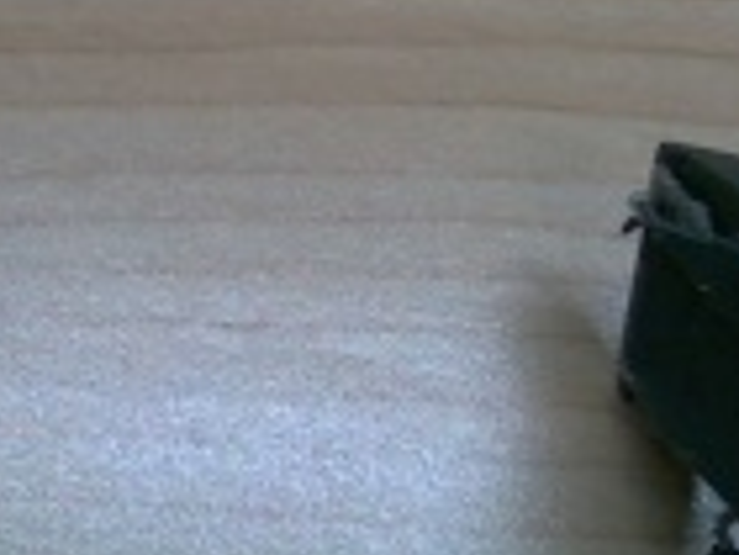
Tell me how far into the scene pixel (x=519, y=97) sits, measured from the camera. ~13.4 centimeters.
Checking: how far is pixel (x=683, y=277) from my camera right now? ~9.4 centimeters.
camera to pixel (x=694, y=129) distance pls ~13.8 centimeters.
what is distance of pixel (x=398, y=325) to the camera ~12.2 centimeters.
